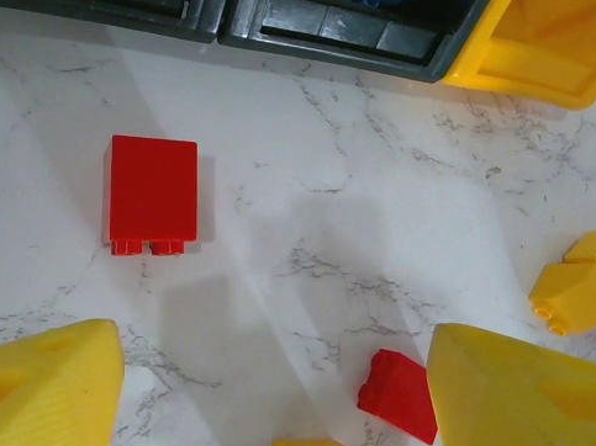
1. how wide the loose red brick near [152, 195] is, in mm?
~33 millimeters
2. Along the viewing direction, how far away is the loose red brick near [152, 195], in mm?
~177 millimeters
